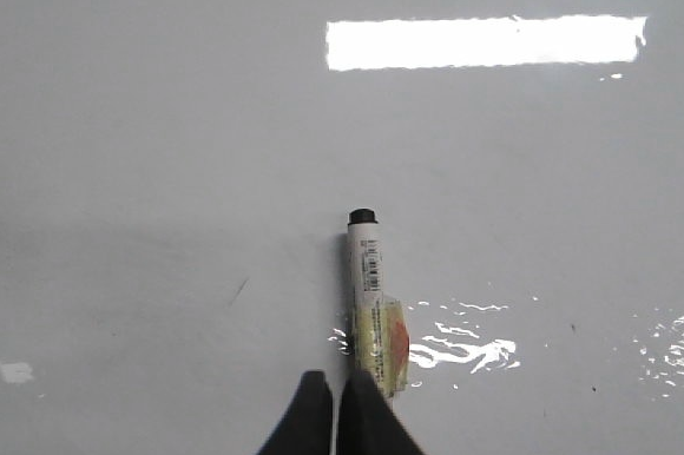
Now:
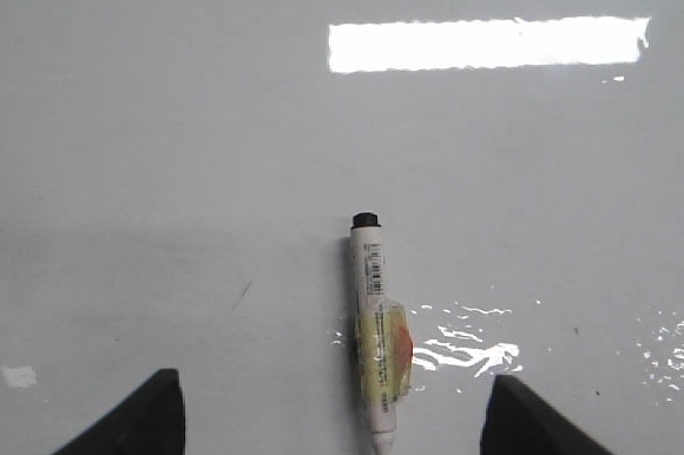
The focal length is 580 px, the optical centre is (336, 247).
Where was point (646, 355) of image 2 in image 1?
[643, 351]
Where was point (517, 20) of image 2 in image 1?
[515, 18]
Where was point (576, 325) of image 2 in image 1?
[572, 322]
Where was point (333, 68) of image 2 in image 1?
[330, 66]
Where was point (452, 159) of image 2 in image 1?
[449, 156]
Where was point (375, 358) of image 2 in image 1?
[372, 354]
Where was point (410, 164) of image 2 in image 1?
[408, 161]
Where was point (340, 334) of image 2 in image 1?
[336, 330]
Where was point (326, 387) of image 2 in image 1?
hidden
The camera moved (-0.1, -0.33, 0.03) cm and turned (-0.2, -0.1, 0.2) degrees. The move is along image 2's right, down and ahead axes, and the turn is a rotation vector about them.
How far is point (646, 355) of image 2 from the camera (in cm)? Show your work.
Match in image 1: (643, 351)
Lens distortion: small
Without the rotation = (643, 351) rotated by (0.2, 0.1, -0.2) degrees = (644, 348)
Parallax in y = 348 − 355 = -7 px, too small to triangulate
Depth ≈ 31.6 cm
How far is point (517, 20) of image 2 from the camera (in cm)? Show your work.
Match in image 1: (515, 18)
Lens distortion: small
Without the rotation = (515, 18) rotated by (0.2, 0.1, -0.2) degrees = (516, 15)
Parallax in y = 15 − 20 = -5 px, too small to triangulate
Depth ≈ 33.1 cm
